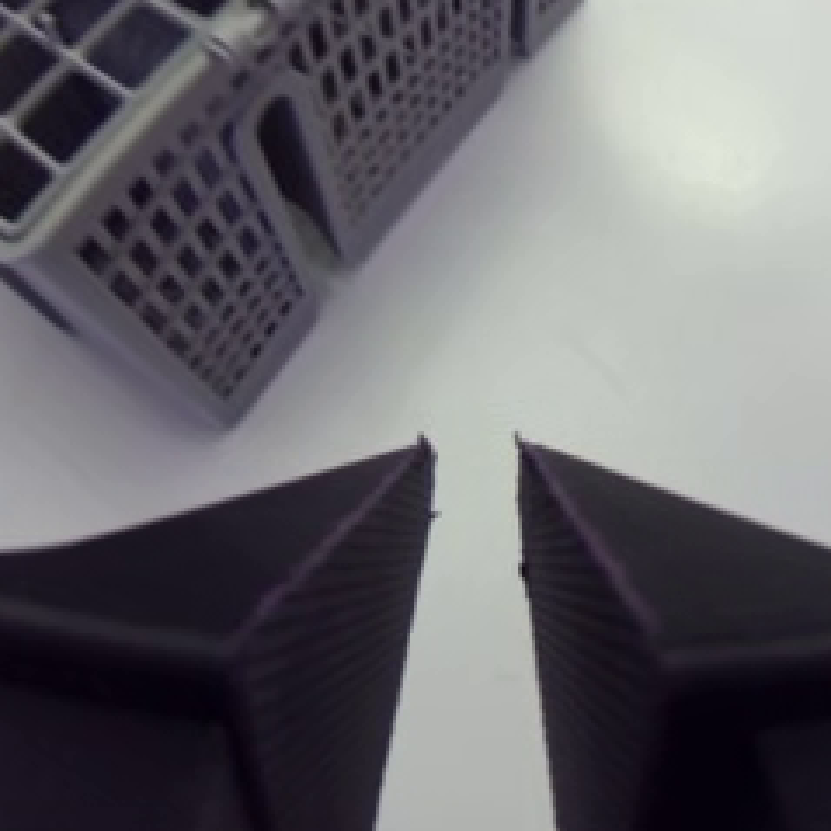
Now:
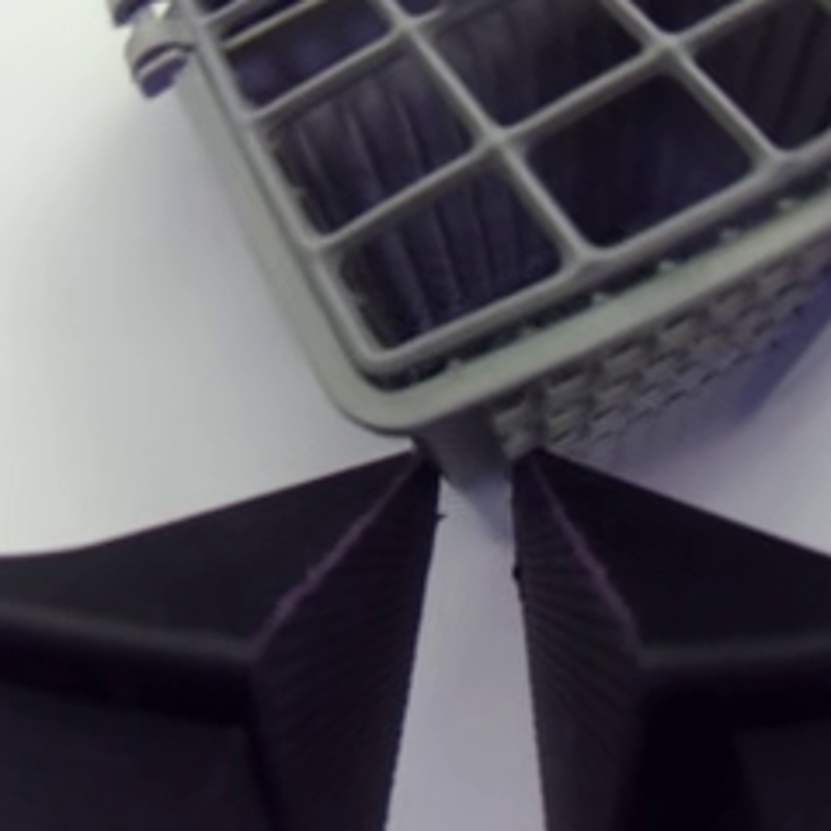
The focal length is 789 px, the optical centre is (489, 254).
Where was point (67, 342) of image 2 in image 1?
out of view
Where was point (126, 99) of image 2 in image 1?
hidden
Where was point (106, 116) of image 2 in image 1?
hidden
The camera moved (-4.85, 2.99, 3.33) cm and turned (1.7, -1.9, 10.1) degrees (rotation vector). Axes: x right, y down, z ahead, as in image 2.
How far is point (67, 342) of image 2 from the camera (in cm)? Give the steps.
Same point in image 1: out of view, so can't triangulate
Estimated depth: about 20.3 cm
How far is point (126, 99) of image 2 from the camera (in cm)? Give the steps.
Same point in image 1: hidden, so can't triangulate
Estimated depth: about 24.6 cm
